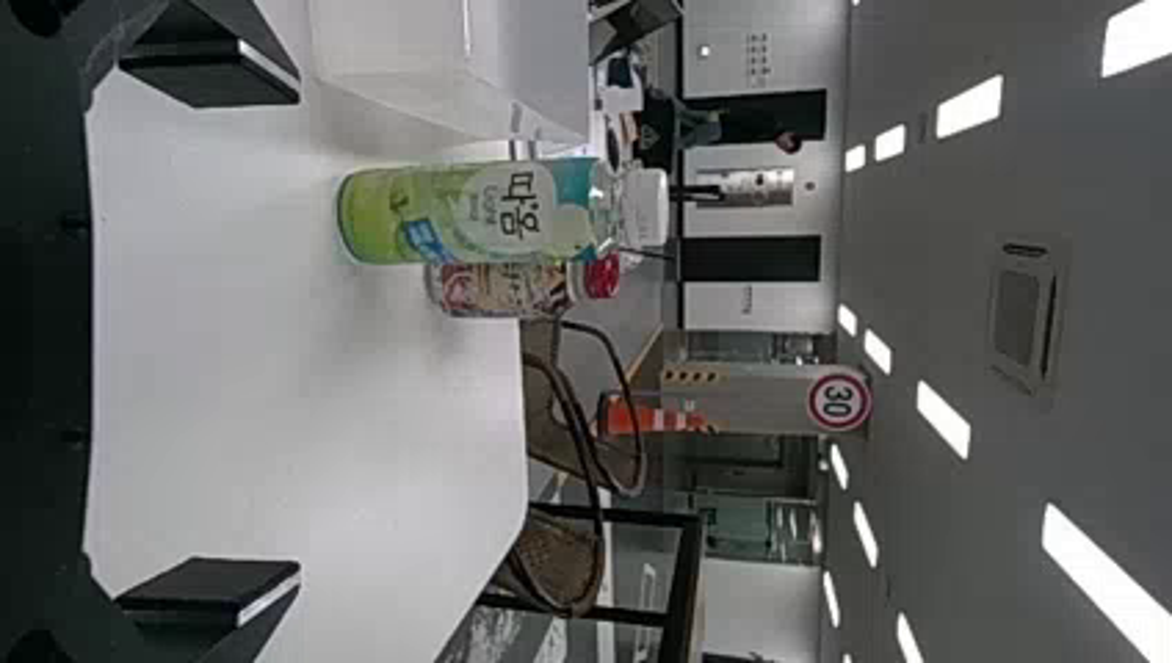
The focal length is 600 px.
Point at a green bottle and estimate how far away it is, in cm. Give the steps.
Location: (509, 211)
Endpoints: (479, 165), (483, 262)
Span in pixels = √((483 - 479)² + (262 - 165)²) = 97 px
Real span ≈ 5.2 cm
Distance = focal length × real span / span in pixels = 600 × 5.2 / 97 = 32.2 cm
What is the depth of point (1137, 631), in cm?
257.7
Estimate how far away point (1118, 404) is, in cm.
273.7
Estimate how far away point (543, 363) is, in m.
1.568
